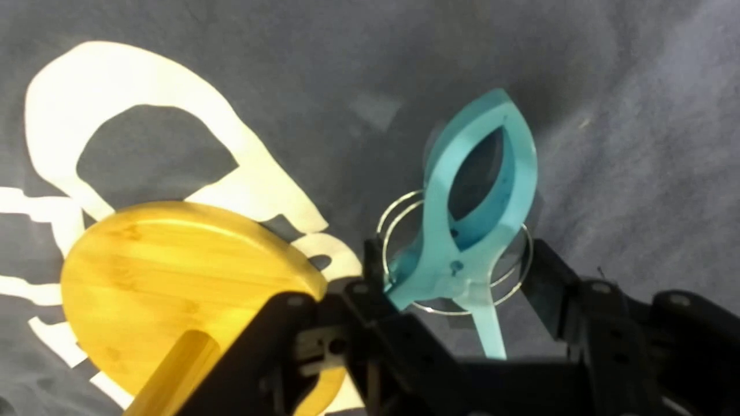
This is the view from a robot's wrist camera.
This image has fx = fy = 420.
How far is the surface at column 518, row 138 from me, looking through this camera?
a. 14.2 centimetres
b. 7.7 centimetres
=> a. 14.2 centimetres
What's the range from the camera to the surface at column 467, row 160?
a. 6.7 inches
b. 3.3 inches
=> a. 6.7 inches
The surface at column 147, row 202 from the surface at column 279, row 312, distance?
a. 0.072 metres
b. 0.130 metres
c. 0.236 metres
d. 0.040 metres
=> b. 0.130 metres
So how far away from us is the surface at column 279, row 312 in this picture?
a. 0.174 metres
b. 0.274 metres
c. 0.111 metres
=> c. 0.111 metres
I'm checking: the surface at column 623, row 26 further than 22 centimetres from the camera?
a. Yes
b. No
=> b. No
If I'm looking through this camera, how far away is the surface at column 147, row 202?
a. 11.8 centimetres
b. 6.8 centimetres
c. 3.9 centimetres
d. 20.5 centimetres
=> d. 20.5 centimetres
